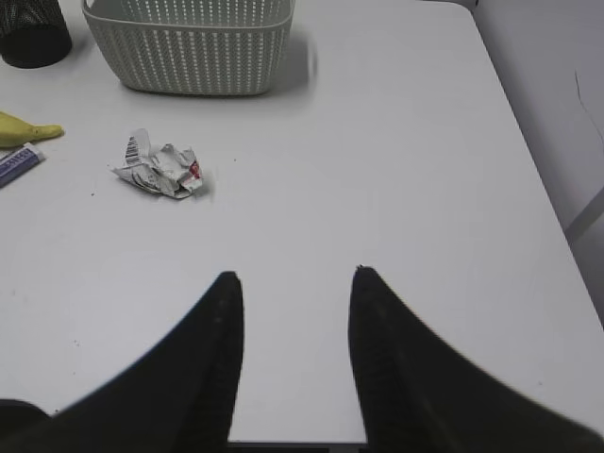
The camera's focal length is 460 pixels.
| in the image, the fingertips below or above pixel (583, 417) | Above. |
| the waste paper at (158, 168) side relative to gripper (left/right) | Left. |
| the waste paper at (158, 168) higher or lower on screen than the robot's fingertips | Higher. |
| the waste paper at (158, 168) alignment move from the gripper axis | Left 4.8 inches, down 2.6 inches. |
